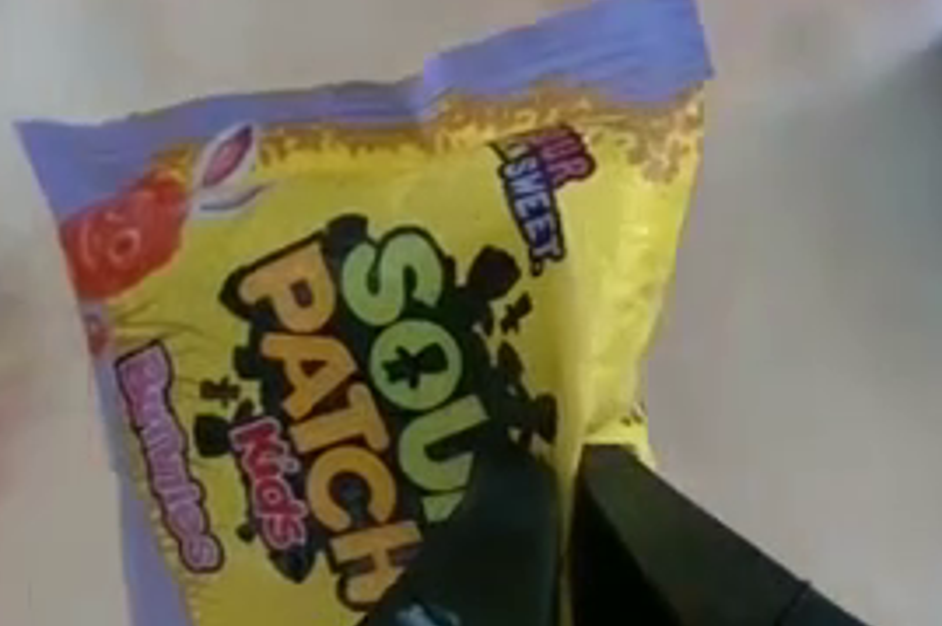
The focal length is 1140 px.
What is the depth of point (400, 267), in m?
0.112
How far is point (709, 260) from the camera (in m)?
0.291
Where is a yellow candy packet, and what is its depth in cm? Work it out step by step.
Position in the image: (358, 354)
Edges: (109, 430), (662, 304)
Apparent size = sqrt((662 - 109)^2 + (430 - 304)^2) = 567 px
Physical size ≈ 6.1 cm
Distance = focal length * physical size / apparent size = 1140 * 6.1 / 567 = 12.3 cm
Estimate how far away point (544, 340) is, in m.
0.108
